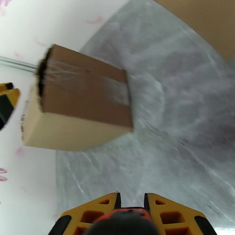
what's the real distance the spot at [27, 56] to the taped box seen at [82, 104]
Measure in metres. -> around 0.62 m
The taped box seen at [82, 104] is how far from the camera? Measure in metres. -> around 0.24 m
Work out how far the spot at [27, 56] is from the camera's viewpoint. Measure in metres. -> around 0.64 m
